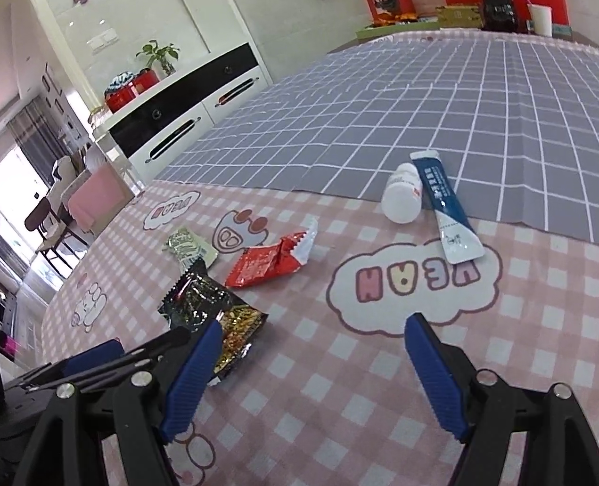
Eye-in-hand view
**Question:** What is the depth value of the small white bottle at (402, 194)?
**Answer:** 16.2 centimetres.

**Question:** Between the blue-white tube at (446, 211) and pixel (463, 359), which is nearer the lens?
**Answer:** Pixel (463, 359).

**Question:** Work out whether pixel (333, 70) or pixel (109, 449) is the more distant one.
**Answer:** Pixel (333, 70).

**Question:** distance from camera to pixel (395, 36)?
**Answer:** 57.1 centimetres.

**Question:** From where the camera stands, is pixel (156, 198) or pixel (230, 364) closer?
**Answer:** Pixel (230, 364).

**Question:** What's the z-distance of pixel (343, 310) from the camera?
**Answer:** 15.2 centimetres.

